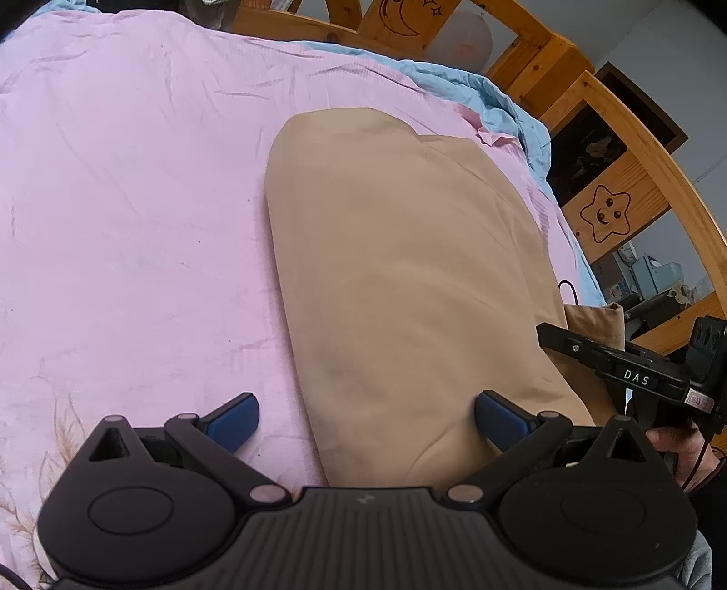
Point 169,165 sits 0.191 meters from the camera.
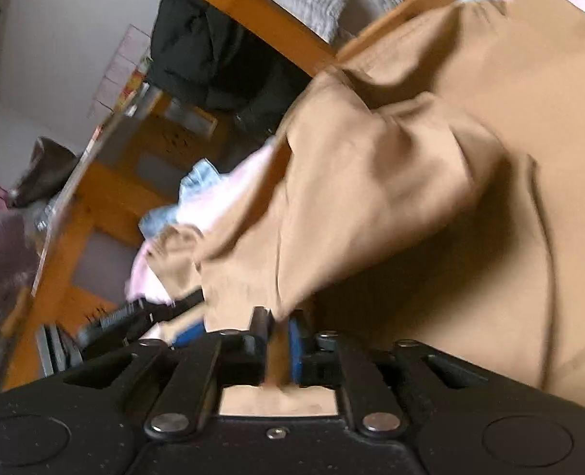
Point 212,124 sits 0.979 meters from the camera.
